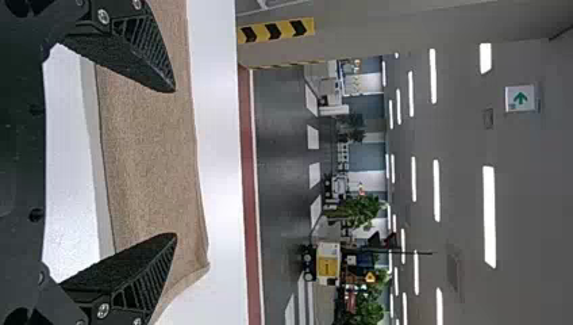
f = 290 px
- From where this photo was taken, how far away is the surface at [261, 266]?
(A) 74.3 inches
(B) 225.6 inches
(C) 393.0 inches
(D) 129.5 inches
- D
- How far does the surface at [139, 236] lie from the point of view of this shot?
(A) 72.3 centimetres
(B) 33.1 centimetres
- B
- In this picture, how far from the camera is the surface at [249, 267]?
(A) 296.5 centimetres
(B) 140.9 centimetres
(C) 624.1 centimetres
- A
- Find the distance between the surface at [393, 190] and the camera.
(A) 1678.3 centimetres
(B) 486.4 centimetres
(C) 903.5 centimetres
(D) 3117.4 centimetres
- C
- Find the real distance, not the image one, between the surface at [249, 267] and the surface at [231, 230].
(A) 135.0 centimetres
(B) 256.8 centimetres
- B
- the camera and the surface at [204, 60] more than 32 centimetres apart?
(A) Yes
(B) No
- A
